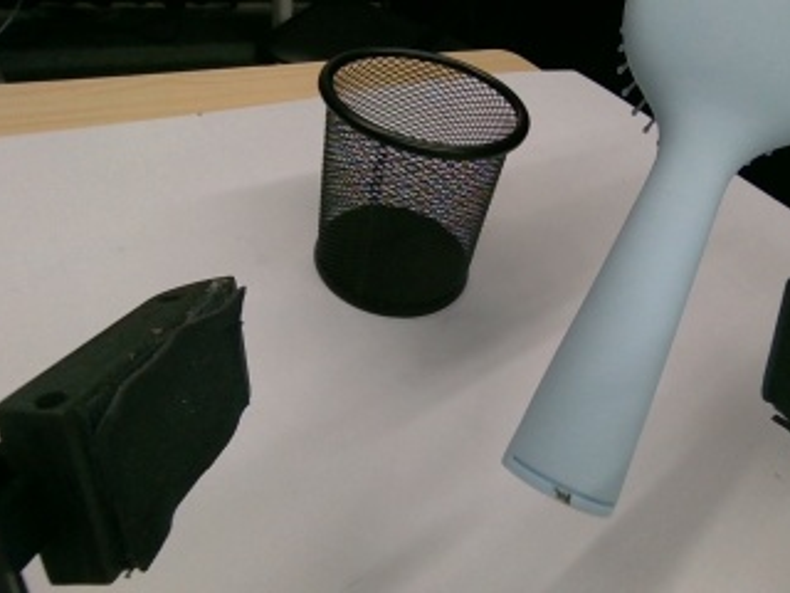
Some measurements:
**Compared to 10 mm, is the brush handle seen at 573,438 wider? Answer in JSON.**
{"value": true}

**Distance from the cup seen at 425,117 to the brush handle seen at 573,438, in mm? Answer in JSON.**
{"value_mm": 201}

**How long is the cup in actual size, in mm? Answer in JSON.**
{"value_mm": 127}

